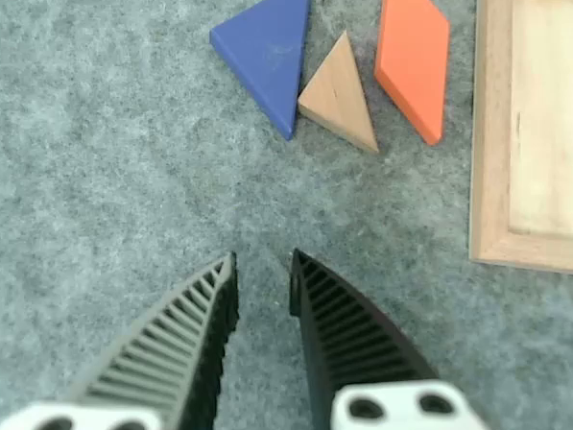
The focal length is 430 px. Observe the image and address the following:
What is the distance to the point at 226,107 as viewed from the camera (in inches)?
6.39

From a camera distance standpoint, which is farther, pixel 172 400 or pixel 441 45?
pixel 441 45

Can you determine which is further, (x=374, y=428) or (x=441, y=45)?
(x=441, y=45)

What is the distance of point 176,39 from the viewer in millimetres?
167

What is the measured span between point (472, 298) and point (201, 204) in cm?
10.0

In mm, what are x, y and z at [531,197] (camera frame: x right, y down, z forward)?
(87, -6, 156)

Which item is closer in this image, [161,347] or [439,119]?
[161,347]

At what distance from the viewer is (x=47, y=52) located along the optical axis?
164 mm

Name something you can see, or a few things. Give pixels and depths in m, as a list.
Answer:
- tan triangle (342, 101): 0.155 m
- dark blue triangle (267, 54): 0.157 m
- orange parallelogram (412, 59): 0.156 m

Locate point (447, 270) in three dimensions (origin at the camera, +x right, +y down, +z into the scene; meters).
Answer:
(0.056, 0.019, 0.152)

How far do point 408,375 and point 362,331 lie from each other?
1.6cm

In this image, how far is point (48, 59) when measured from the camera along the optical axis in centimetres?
16.4

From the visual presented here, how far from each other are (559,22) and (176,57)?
151 millimetres

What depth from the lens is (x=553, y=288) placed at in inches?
5.99

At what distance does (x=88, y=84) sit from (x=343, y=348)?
0.442 feet

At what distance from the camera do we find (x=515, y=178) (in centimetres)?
15.8

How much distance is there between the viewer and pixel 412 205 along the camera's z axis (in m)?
0.157

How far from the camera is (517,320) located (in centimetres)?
14.9
